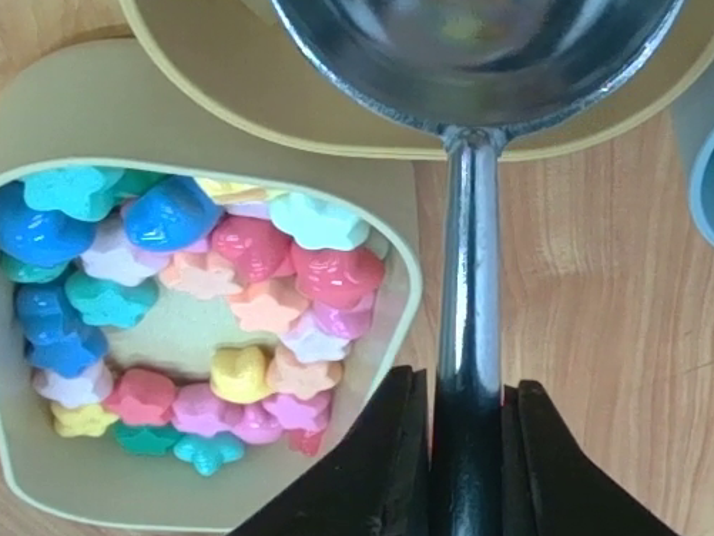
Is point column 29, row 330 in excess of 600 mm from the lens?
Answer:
No
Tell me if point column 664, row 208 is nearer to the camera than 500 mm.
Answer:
Yes
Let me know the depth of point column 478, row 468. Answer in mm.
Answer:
119 mm
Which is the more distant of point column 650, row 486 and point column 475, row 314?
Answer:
Point column 650, row 486
